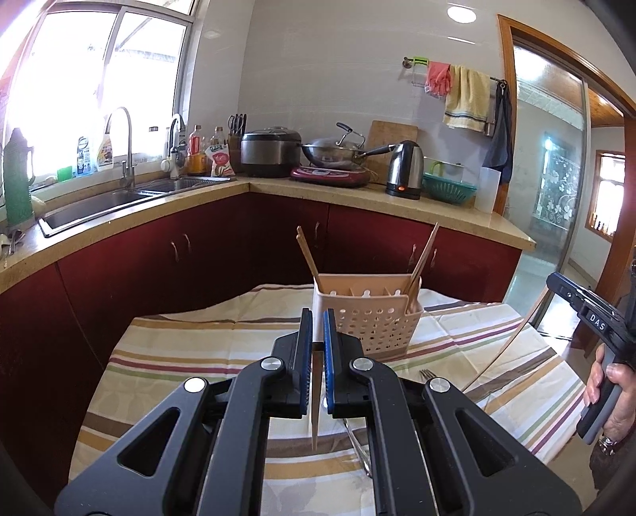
**how far away is the table at [190, 349] from the camera in this shot
Answer in inches.**
14.9

**Find the depth of the point at [375, 321]. Answer in inches.**
14.2

**I wonder if the rice cooker at [270, 152] is further away from the camera than the kettle at [405, 170]. Write 1 for yes and 0 for no.**
1

**What's the z-distance of the beige perforated utensil basket at [368, 319] from the camera, in inches?**
14.0

**Let me know the depth of the point at [242, 109]. Answer in inches.**
57.3

